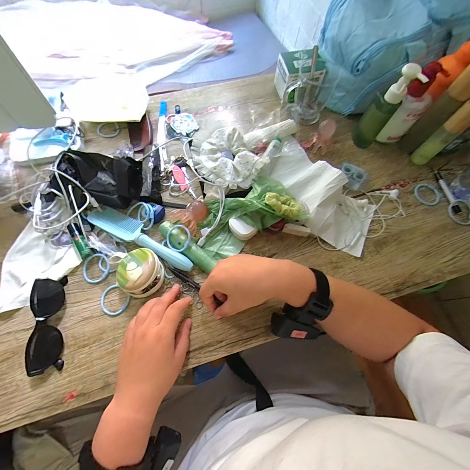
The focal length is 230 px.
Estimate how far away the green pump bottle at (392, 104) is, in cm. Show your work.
Endpoints: (421, 67), (353, 143)
Real span ≈ 19.5 cm
Span in the image = √((421 - 353)² + (143 - 67)²) = 102 px
Distance from the camera = focal length · real span / span in the image = 230 · 19.5 / 102 = 44.0 cm
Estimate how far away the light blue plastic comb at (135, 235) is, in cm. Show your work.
Endpoints: (89, 211), (193, 265)
Real span ≈ 20.9 cm
Span in the image = √((193 - 89)² + (265 - 211)²) = 117 px
Distance from the camera = focal length · real span / span in the image = 230 · 20.9 / 117 = 41.1 cm
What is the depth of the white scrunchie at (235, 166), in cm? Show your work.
Endpoints: (192, 159), (265, 159)
Real span ≈ 14.3 cm
Span in the image = 265 - 192 = 73 px
Distance from the camera = focal length · real span / span in the image = 230 · 14.3 / 73 = 45.1 cm
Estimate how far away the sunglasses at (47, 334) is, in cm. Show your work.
Endpoints: (47, 278), (42, 374)
Real span ≈ 14.9 cm
Span in the image = √((47 - 42)² + (374 - 278)²) = 96 px
Distance from the camera = focal length · real span / span in the image = 230 · 14.9 / 96 = 35.7 cm
